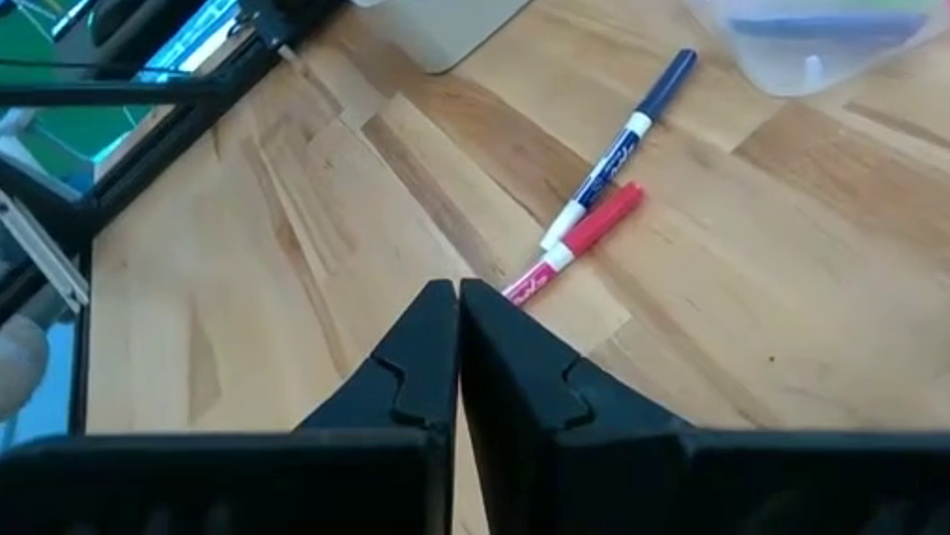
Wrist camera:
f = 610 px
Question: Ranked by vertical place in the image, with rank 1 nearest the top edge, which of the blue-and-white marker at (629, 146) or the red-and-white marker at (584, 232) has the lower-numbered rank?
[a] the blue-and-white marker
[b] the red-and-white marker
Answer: a

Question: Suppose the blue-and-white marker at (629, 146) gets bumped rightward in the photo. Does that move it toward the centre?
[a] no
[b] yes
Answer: a

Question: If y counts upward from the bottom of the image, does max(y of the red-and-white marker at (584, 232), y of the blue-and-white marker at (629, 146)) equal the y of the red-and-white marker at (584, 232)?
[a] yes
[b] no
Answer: b

